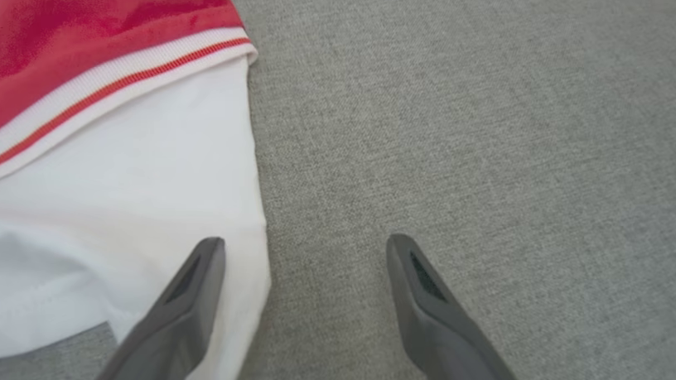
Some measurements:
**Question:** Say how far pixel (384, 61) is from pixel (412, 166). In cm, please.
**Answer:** roughly 5 cm

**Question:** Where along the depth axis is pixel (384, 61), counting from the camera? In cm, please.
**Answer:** 16 cm.

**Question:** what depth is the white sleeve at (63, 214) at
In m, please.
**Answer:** The depth is 0.12 m.

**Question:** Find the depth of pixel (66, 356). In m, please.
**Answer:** About 0.11 m.

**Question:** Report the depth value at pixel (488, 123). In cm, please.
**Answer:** 15 cm.

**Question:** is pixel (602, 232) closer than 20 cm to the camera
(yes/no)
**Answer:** Yes

